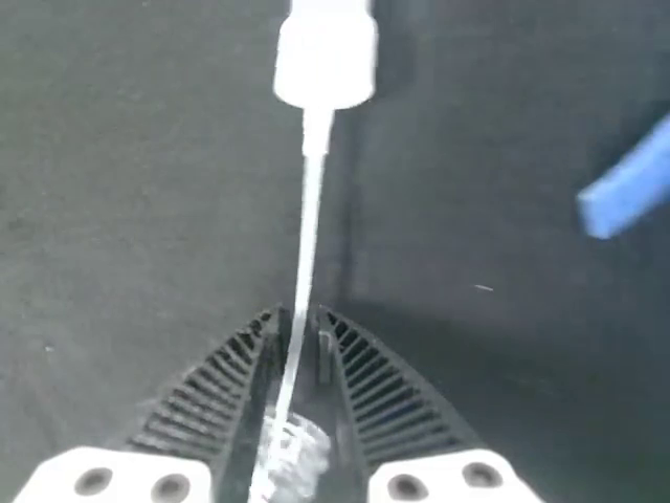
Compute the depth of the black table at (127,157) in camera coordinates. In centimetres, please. 13.8
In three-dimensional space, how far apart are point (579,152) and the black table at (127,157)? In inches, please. 4.9
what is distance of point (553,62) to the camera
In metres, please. 0.125
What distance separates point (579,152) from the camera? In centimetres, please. 12.3
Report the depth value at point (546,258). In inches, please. 4.8
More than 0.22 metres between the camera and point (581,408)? No.
